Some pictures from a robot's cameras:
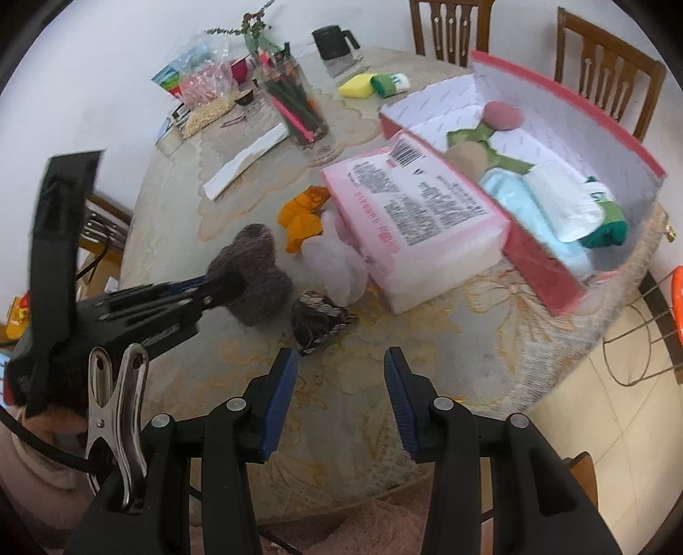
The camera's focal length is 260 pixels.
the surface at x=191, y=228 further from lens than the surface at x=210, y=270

yes

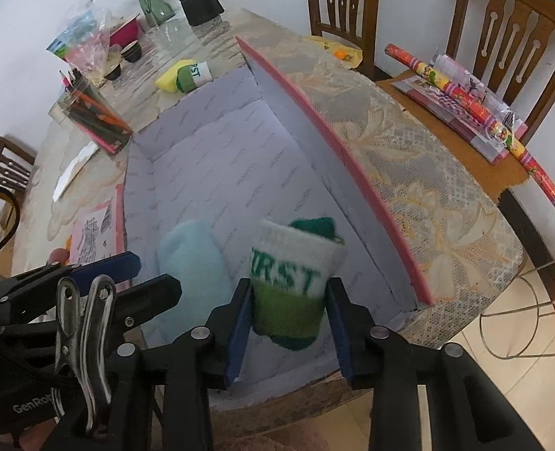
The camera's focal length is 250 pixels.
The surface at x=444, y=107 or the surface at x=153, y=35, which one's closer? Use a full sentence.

In the depth comparison of the surface at x=153, y=35 and the surface at x=444, y=107, the closer one is the surface at x=444, y=107.

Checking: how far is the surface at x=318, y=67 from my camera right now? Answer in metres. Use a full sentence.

Looking through the camera, the surface at x=318, y=67 is about 0.289 m away.

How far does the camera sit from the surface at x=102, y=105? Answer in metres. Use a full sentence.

Seen from the camera, the surface at x=102, y=105 lies at a depth of 0.271 m.

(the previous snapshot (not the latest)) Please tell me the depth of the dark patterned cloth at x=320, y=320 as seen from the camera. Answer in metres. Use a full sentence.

Seen from the camera, the dark patterned cloth at x=320, y=320 lies at a depth of 0.187 m.

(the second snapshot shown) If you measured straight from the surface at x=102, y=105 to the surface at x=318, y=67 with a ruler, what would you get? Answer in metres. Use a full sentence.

The surface at x=102, y=105 and the surface at x=318, y=67 sit about 0.315 m from each other.

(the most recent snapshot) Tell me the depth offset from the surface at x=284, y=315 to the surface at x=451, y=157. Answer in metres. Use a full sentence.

Behind the surface at x=284, y=315, at a greater camera distance, sits the surface at x=451, y=157, by 0.085 m.

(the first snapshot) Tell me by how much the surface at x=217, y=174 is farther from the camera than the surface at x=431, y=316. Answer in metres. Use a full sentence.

The front-to-back separation from the surface at x=431, y=316 back to the surface at x=217, y=174 is 0.208 m.

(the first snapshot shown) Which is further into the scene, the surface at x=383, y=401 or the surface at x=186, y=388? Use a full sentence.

For the surface at x=383, y=401 versus the surface at x=186, y=388, the deeper object is the surface at x=186, y=388.

